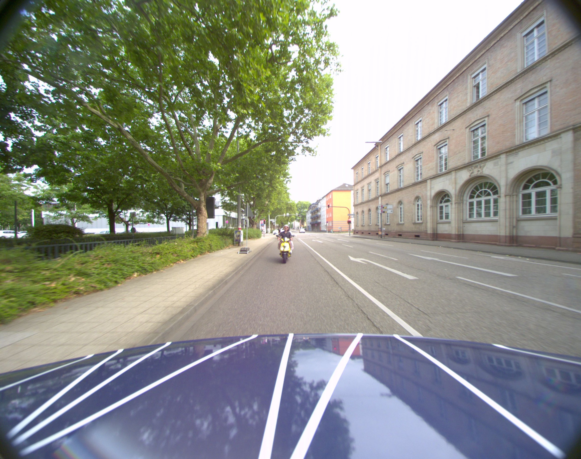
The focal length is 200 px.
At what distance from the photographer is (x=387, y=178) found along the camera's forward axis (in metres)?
27.8

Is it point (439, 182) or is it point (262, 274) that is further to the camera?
point (439, 182)

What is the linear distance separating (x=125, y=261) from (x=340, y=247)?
13339 millimetres

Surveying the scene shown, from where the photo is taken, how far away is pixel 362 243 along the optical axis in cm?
1915

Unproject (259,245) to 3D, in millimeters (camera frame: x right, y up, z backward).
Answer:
(-2894, -1243, -18172)

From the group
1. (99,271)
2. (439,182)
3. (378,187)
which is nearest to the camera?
(99,271)

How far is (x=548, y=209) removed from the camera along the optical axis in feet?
35.9

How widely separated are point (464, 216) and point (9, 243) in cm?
2665

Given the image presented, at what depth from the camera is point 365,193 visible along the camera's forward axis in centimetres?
3566

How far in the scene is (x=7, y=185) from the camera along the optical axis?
58.5 ft

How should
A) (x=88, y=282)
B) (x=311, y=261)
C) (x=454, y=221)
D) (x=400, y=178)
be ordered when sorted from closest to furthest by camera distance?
(x=88, y=282)
(x=311, y=261)
(x=454, y=221)
(x=400, y=178)

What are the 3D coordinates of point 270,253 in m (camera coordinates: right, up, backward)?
(-1.42, -1.44, -13.80)

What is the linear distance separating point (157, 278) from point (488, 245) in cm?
1933

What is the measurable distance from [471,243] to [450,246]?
1964 mm

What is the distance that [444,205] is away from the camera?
59.3 ft

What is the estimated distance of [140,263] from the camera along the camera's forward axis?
6202mm

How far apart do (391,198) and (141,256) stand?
27.0 m

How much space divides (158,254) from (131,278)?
68.4 inches

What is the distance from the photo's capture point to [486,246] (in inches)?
548

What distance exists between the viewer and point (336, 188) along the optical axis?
58.5 m

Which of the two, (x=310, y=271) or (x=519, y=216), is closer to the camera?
(x=310, y=271)

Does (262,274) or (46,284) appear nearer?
(46,284)

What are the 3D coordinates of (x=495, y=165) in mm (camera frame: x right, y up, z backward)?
(13175, 4258, -13181)
